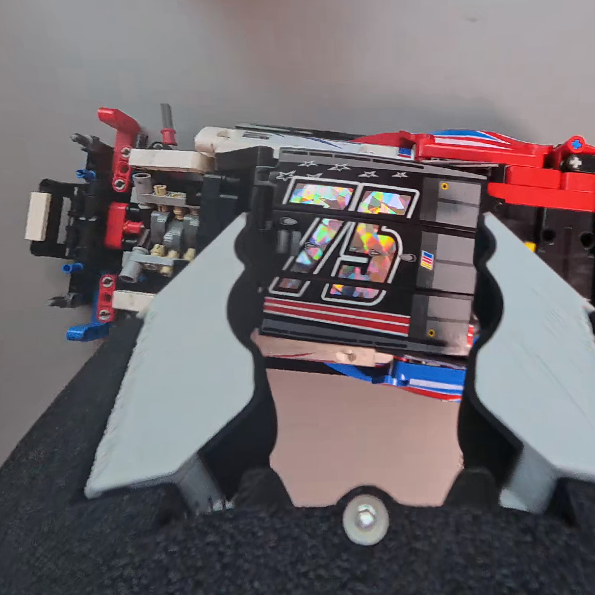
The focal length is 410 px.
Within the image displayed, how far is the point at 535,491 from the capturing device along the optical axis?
0.06m

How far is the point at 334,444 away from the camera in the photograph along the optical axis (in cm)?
23.0

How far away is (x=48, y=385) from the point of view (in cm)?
26.3

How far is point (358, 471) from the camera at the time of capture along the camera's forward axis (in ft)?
0.75

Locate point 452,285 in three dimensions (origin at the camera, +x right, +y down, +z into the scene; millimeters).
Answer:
(61, -5, 150)

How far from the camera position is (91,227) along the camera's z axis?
0.696ft

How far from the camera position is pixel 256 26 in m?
0.22

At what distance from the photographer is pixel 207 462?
69mm

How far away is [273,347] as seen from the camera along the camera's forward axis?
0.18 meters

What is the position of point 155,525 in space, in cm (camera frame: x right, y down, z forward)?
(-1.8, 2.9, 6.2)

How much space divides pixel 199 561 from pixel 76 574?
0.054ft

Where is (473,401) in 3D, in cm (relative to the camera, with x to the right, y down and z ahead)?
(3.1, 1.8, 6.9)

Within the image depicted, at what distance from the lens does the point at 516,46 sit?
0.634ft
